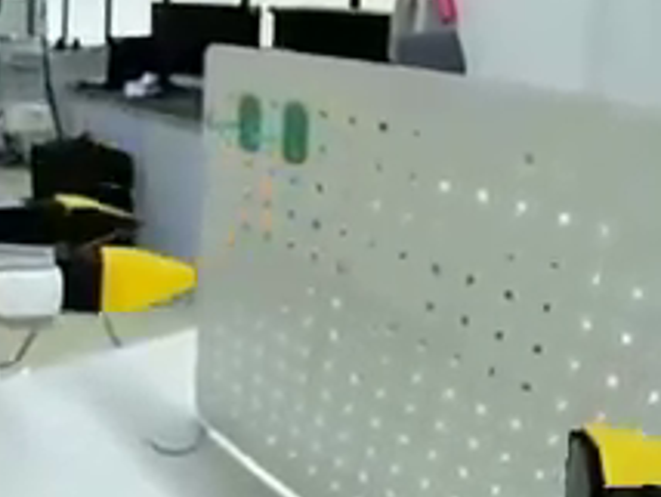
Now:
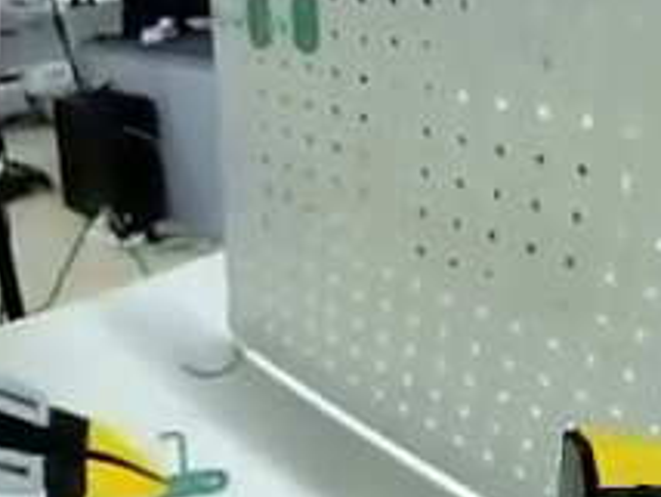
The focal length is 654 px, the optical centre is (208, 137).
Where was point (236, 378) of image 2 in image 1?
[198, 457]
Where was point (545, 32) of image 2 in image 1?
[524, 177]
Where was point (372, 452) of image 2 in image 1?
out of view
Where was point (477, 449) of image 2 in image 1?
out of view
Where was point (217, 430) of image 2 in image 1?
out of view
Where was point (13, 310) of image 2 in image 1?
out of view
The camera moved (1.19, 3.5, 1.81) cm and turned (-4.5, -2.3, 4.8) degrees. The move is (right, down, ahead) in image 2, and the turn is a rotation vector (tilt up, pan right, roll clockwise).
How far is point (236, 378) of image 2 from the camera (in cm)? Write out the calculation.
Match in image 1: (198, 457)
Lens distortion: too large to triangulate
Depth by eye: about 56.2 cm
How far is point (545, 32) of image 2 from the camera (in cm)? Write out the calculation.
Match in image 1: (524, 177)
Lens distortion: too large to triangulate
Depth by eye: about 29.5 cm
